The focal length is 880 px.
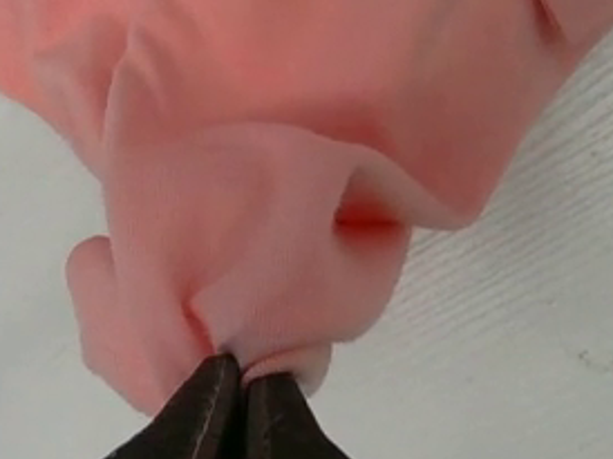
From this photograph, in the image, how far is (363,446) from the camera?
282 millimetres

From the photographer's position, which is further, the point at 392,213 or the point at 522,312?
the point at 522,312

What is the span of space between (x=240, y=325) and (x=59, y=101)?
11.1cm

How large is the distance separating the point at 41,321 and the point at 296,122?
13.2 cm

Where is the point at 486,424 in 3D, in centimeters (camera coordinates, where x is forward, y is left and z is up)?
(27.1, -5.6, -6.1)

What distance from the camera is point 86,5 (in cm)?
22.3

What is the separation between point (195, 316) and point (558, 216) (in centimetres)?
12.1

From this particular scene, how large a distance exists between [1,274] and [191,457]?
20.7 centimetres

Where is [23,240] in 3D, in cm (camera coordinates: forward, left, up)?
(27.7, 9.0, -0.4)

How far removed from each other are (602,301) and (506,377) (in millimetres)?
37

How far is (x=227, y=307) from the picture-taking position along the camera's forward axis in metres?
0.160

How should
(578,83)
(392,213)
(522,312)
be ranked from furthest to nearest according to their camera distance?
(522,312) → (578,83) → (392,213)

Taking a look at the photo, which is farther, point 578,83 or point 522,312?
point 522,312

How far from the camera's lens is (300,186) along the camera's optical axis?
0.576ft

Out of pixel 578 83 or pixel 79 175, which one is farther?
pixel 79 175

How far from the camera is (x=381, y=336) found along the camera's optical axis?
0.268 metres

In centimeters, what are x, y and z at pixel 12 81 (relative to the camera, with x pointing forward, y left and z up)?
(24.7, 8.3, 4.2)

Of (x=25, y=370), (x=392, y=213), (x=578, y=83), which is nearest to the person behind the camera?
(x=392, y=213)

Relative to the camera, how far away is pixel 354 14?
0.195 m

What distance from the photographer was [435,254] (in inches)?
10.02

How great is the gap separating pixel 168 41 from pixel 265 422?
0.120 m

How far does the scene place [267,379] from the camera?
13.0 centimetres

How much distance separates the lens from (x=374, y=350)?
0.269m
